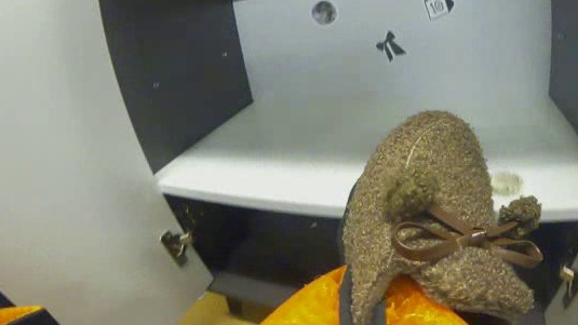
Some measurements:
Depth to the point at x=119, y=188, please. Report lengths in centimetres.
35.4
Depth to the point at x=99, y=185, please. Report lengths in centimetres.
33.0
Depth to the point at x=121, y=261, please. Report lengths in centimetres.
34.7
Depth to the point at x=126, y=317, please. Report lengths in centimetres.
33.8
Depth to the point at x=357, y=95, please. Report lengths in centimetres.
53.8
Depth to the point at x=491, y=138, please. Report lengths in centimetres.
34.0
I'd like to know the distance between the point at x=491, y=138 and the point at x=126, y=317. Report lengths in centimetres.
48.4
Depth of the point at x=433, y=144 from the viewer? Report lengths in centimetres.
14.3
